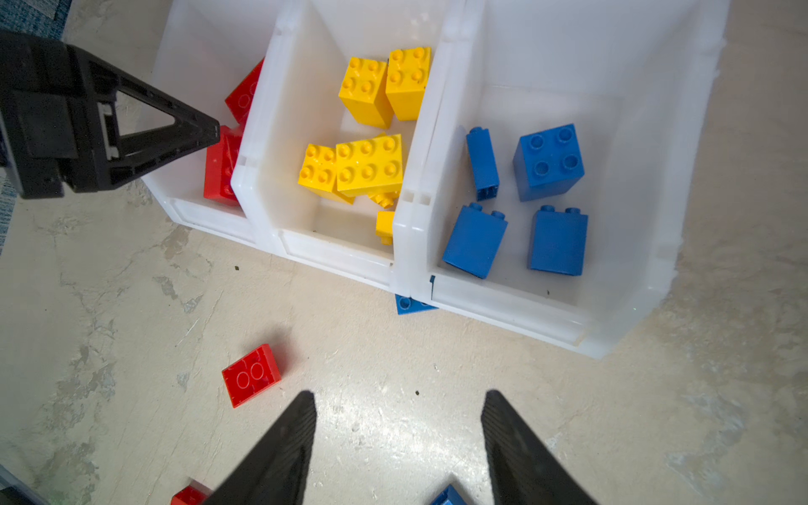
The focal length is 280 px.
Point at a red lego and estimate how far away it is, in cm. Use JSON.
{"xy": [253, 372], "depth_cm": 24.3}
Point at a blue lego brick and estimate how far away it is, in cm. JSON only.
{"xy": [548, 163], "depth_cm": 17.3}
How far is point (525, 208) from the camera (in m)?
0.215
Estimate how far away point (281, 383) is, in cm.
25.8
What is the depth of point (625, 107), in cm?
20.0
